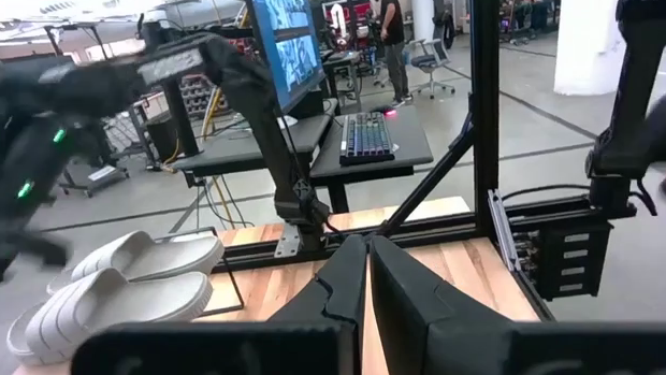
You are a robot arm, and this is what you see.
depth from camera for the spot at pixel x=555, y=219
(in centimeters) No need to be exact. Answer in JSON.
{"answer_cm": 69}
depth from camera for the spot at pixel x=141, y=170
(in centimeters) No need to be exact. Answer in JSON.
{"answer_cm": 439}
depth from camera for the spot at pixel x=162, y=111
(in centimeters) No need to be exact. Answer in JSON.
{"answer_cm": 451}
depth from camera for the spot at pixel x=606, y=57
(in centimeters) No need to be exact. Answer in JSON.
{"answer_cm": 337}
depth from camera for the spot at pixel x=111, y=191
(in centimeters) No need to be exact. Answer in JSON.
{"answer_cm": 388}
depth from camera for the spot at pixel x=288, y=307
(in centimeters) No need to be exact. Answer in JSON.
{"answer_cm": 6}
